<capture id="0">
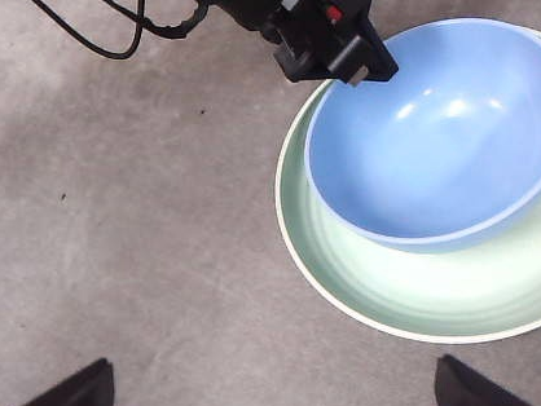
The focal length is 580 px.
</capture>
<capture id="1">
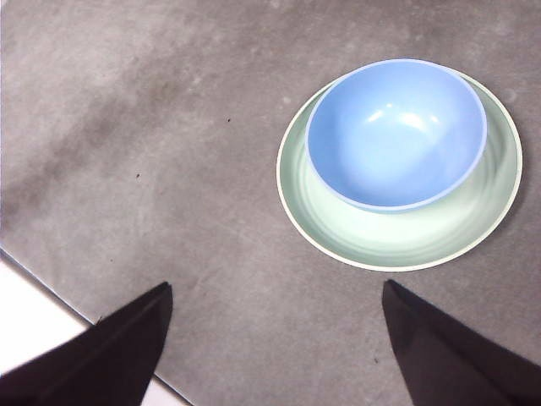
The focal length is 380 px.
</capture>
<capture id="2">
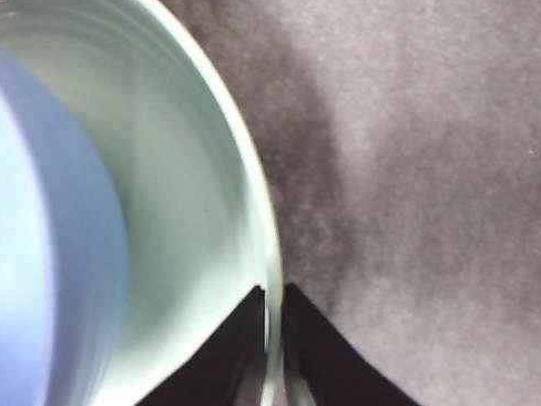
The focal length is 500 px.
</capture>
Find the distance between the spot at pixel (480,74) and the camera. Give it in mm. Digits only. 126
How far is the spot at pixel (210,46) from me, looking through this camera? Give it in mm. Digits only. 150
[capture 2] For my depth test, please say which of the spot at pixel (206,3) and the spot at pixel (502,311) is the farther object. spot at pixel (206,3)
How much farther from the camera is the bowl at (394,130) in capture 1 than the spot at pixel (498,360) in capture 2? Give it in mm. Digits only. 235
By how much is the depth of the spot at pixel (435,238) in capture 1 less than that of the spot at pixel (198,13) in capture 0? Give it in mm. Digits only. 64
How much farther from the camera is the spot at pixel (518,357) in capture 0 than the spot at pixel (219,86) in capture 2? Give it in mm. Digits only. 183
